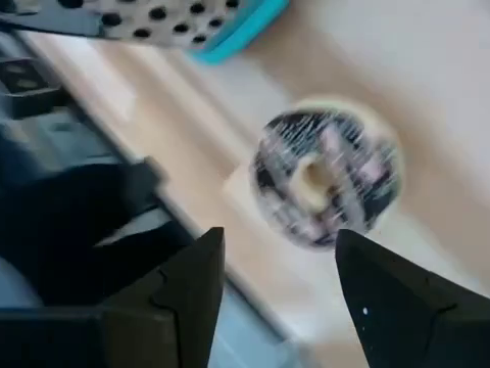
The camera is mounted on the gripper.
<question>What left-right and up-down translation of the end effector aligns it with the donut at (324, 174), leaving depth alone? Reply in plain English.</question>
<answer>You point straight at the donut at (324, 174) after moving 2.7cm to the right and 0.1cm up.</answer>
<question>Would the donut at (324, 174) remain out ahead of the end effector after it moves 10cm forward? Answer yes or no.</question>
<answer>No.</answer>
